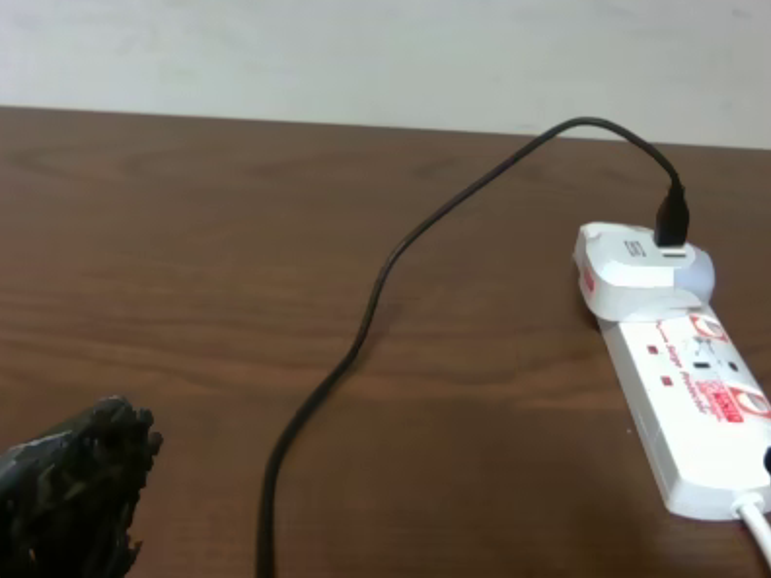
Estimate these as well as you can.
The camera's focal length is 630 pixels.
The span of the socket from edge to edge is 6 cm.
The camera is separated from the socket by 30 cm.
